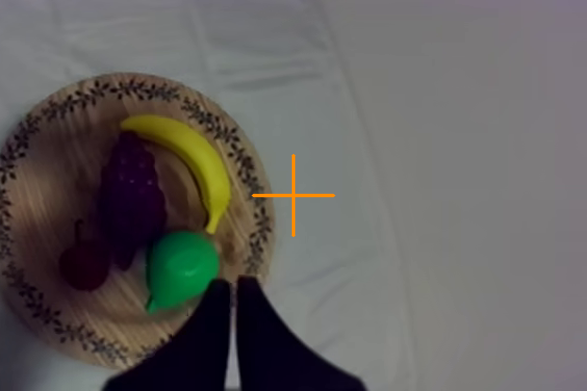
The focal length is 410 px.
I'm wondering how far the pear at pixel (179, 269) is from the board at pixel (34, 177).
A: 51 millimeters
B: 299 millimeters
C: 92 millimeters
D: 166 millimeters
D

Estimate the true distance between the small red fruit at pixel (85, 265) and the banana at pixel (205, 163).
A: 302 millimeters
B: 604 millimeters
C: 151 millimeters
C

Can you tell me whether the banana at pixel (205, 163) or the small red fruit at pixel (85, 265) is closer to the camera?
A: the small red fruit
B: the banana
A

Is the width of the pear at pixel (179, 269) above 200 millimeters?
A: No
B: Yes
A

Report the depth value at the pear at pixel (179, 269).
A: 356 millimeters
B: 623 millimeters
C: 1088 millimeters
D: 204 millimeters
A

